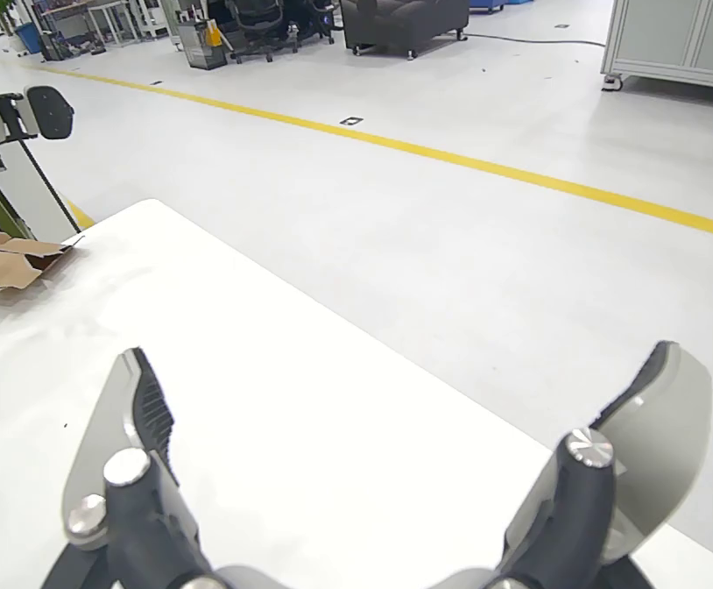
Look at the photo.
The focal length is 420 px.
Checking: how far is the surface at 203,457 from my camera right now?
1.3 ft
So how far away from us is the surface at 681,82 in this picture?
8.1 ft
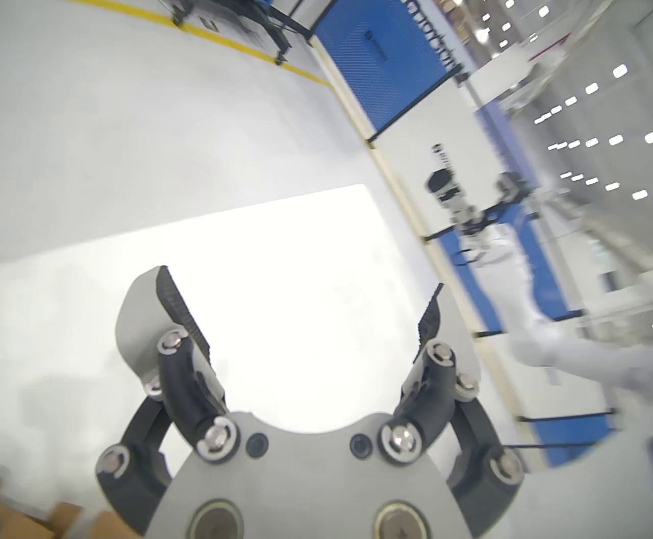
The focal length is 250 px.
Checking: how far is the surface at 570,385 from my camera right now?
8.9 ft
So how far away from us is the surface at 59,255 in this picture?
0.7 ft
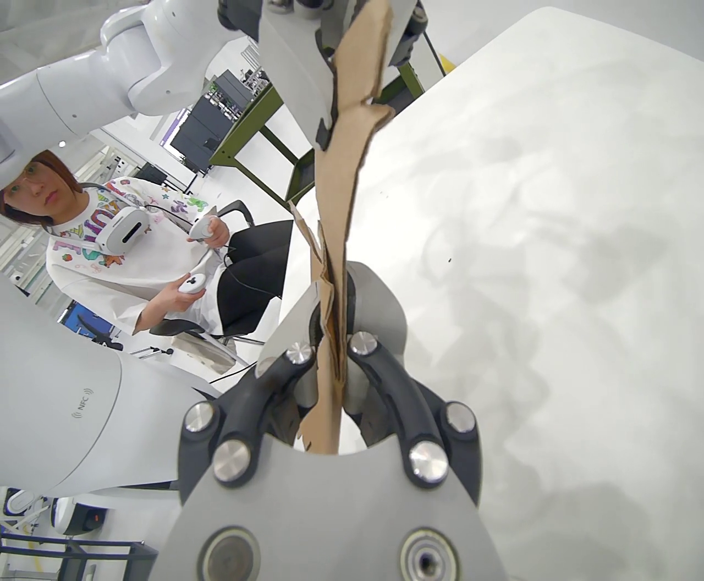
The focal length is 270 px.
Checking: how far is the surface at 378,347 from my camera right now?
0.3 ft
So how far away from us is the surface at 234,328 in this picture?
2.7 ft
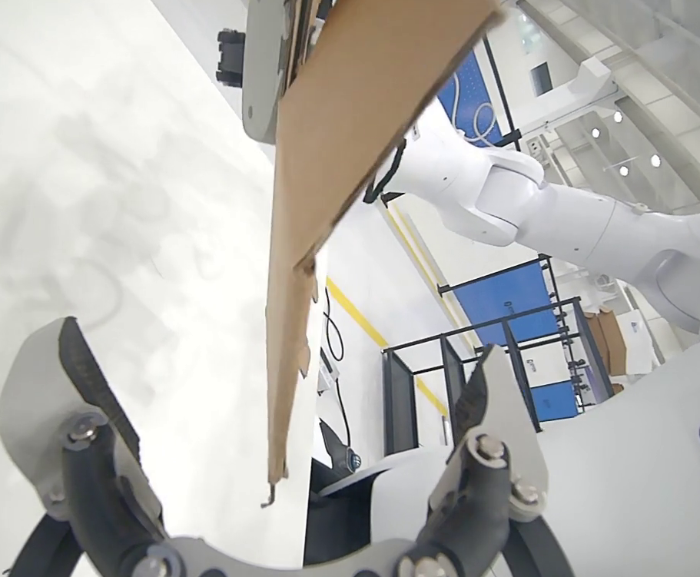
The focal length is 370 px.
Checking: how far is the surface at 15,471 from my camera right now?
0.6 ft
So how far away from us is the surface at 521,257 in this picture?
13.1 ft
